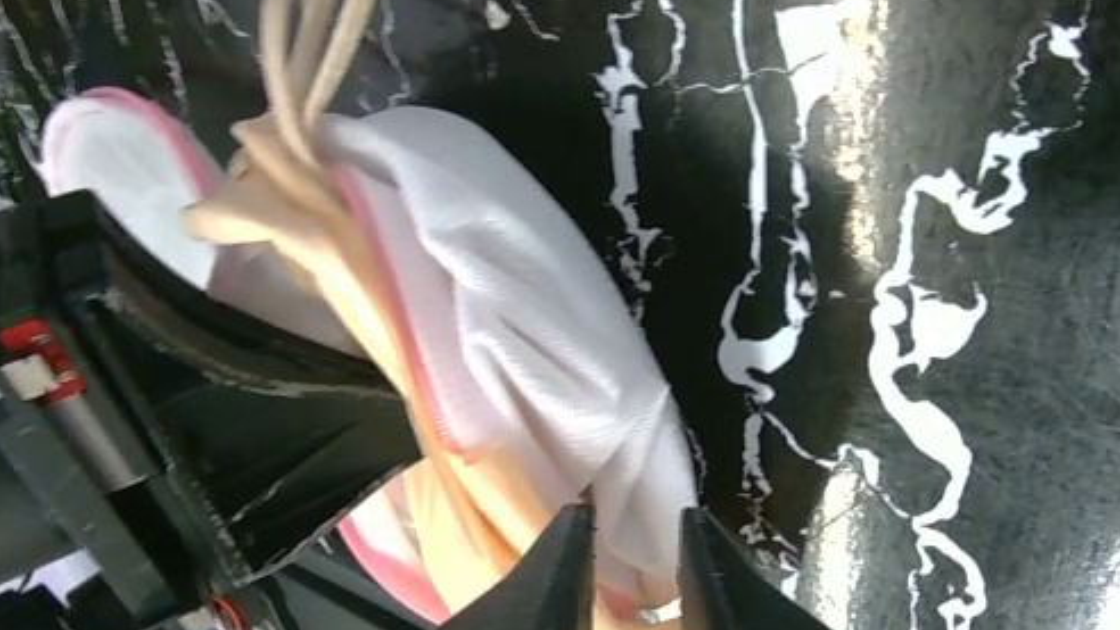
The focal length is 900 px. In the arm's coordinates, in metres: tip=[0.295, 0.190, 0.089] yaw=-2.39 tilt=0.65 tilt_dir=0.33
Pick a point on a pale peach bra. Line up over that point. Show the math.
Pale peach bra: pixel (388, 235)
Going straight down, the gripper lands at: (832, 327)
Error right in the image ≈ -0.081 m
Error up in the image ≈ 0.023 m
Image right, in the arm's axes = (cos(yaw), sin(yaw)) = (cos(-2.39), sin(-2.39)) = (-0.731, -0.683)
Image up, in the arm's axes = (-sin(yaw), cos(yaw)) = (0.683, -0.731)
Move = error right * image right + error up * image up = -0.081 * (-0.731, -0.683) + 0.023 * (0.683, -0.731) = (0.075, 0.039) m
Target = tip + move = (0.295, 0.190) + (0.075, 0.039) = (0.370, 0.229) m
Distance to move = sqrt(0.075^2 + 0.039^2) = 0.085 m
Lined up before the move (within 0.02 m)? 0.085 >= 0.02, so no
